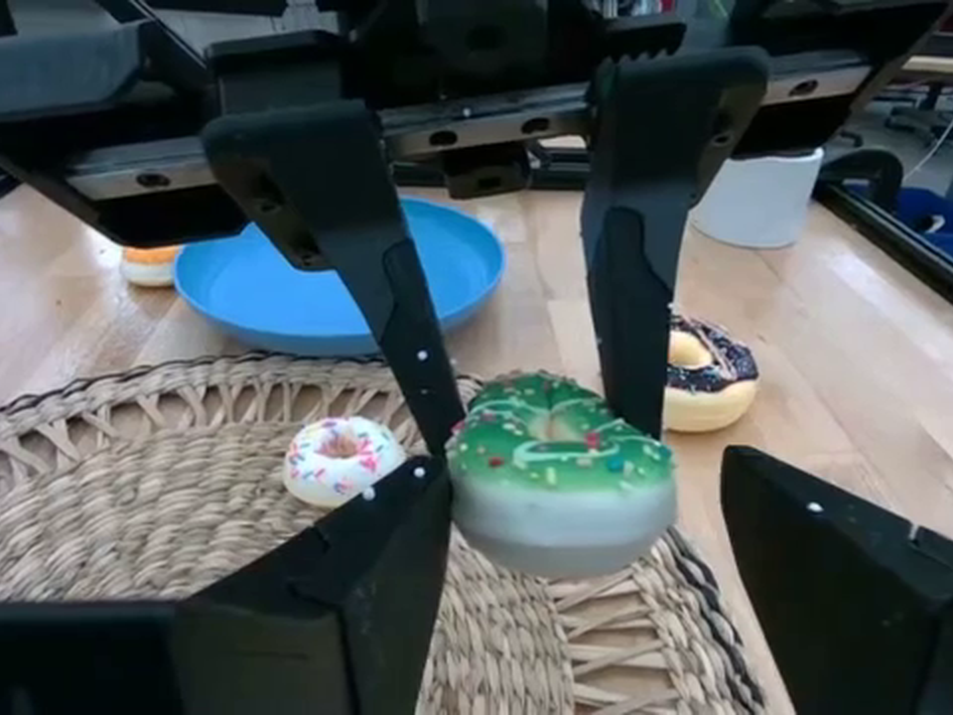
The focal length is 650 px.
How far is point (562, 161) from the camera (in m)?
0.632
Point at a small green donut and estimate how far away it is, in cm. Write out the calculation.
Position in the image: (560, 475)
Opposite edges: (466, 419), (643, 550)
Span in pixels = √((643 − 466)² + (550 − 419)²) = 220 px
Real span ≈ 3.6 cm
Distance from the camera = focal length × real span ÷ span in pixels = 650 × 3.6 ÷ 220 = 10.6 cm
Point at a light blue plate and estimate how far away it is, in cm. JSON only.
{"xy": [282, 308], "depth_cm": 38.3}
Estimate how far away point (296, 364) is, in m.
0.333
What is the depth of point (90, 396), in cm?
30.1
